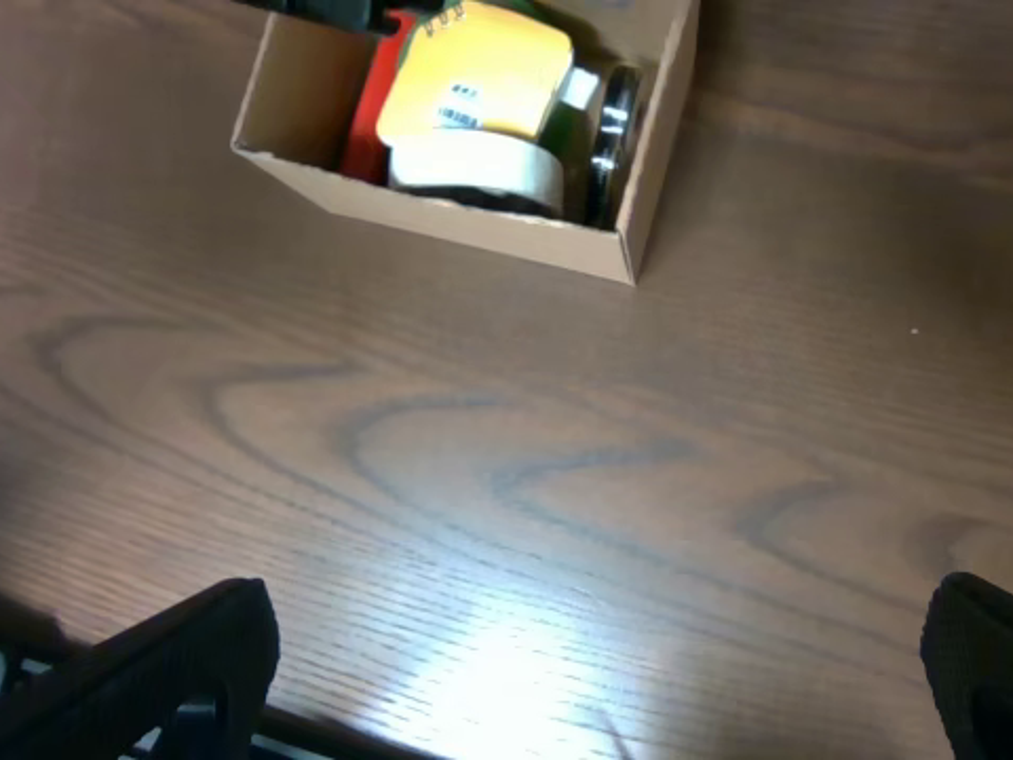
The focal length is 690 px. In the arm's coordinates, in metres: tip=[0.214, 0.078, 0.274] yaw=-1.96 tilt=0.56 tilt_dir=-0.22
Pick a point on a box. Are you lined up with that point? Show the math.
Box: at (313, 60)
Spot straight below the gripper: (651, 505)
Gap right in the image ≈ -0.170 m
Gap up in the image ≈ 0.224 m
Image right, in the arm's axes = (cos(yaw), sin(yaw)) = (cos(-1.96), sin(-1.96)) = (-0.379, -0.925)
Image up, in the arm's axes = (-sin(yaw), cos(yaw)) = (0.925, -0.379)
Move = gap right · image right + gap up · image up = -0.170 · (-0.379, -0.925) + 0.224 · (0.925, -0.379) = (0.272, 0.072) m
New position = tip + move = (0.214, 0.078) + (0.272, 0.072) = (0.486, 0.150) m
Distance to move = √(0.272² + 0.072²) = 0.281 m
Lined up (within 0.02 m)? 0.281 ≥ 0.02, so no
